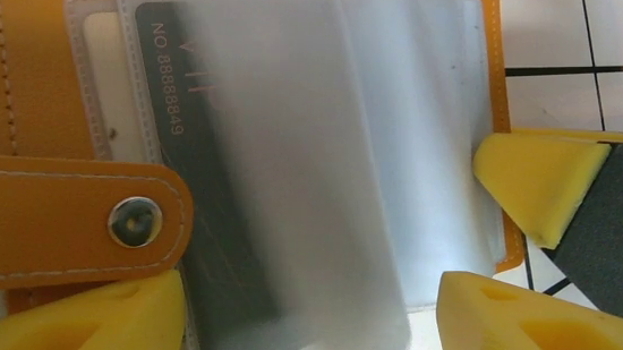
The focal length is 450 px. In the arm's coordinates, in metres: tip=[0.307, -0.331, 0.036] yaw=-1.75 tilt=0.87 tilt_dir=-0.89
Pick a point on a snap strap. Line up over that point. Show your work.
Snap strap: at (59, 221)
Going straight down, the gripper lands at: (273, 281)
Error right in the image ~ -0.047 m
Error up in the image ~ 0.015 m
Image right, in the arm's axes = (cos(yaw), sin(yaw)) = (cos(-1.75), sin(-1.75)) = (-0.178, -0.984)
Image up, in the arm's axes = (-sin(yaw), cos(yaw)) = (0.984, -0.178)
Move = error right * image right + error up * image up = -0.047 * (-0.178, -0.984) + 0.015 * (0.984, -0.178) = (0.023, 0.044) m
Target = tip + move = (0.307, -0.331) + (0.023, 0.044) = (0.330, -0.287) m
Length of the move = sqrt(0.023**2 + 0.044**2) = 0.050 m
Lined up before the move (within 0.02 m)? 0.050 >= 0.02, so no
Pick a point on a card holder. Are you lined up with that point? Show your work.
Card holder: at (48, 2)
Going straight down, the gripper lands at: (273, 281)
Error right in the image ~ -0.051 m
Error up in the image ~ 0.058 m
Image right, in the arm's axes = (cos(yaw), sin(yaw)) = (cos(-1.75), sin(-1.75)) = (-0.178, -0.984)
Image up, in the arm's axes = (-sin(yaw), cos(yaw)) = (0.984, -0.178)
Move = error right * image right + error up * image up = -0.051 * (-0.178, -0.984) + 0.058 * (0.984, -0.178) = (0.066, 0.040) m
Target = tip + move = (0.307, -0.331) + (0.066, 0.040) = (0.373, -0.291) m
Length of the move = sqrt(0.066**2 + 0.040**2) = 0.077 m
Lined up (within 0.02 m)? 0.077 >= 0.02, so no
